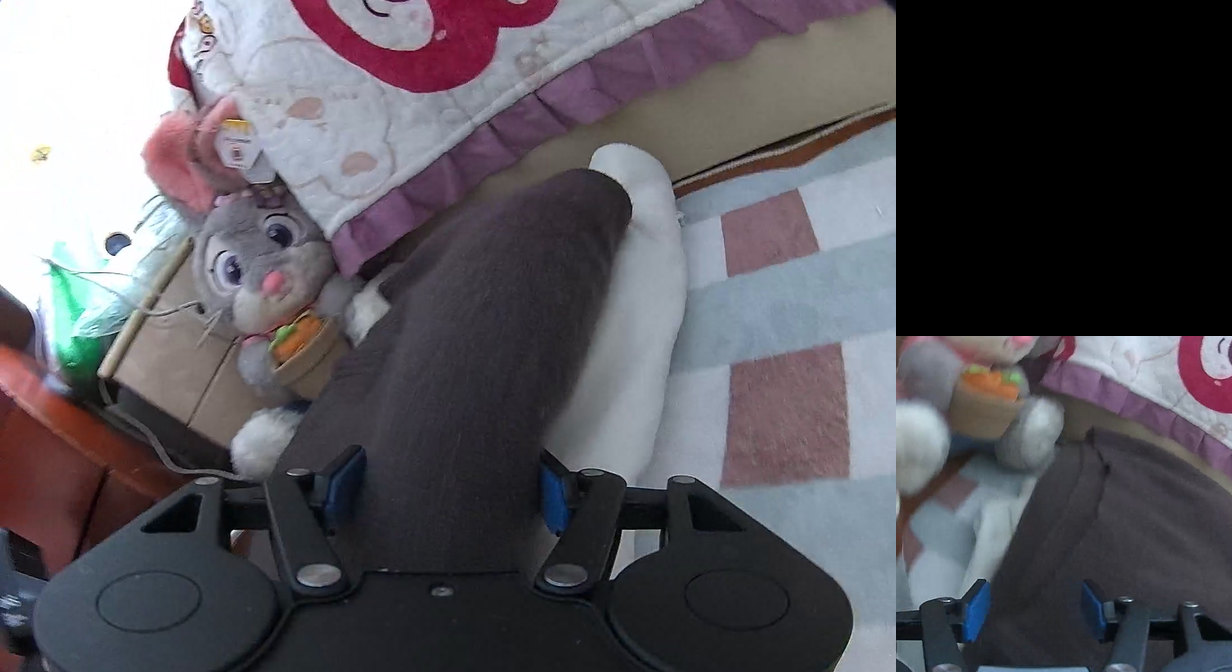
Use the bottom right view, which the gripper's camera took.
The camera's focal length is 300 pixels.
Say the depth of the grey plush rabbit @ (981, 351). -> Looks like 11.7 inches.
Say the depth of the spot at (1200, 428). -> Looks like 17.6 inches.
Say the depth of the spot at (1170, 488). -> Looks like 11.5 inches.
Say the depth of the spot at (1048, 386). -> Looks like 15.5 inches.
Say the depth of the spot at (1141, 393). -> Looks like 16.6 inches.
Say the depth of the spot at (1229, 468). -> Looks like 18.4 inches.
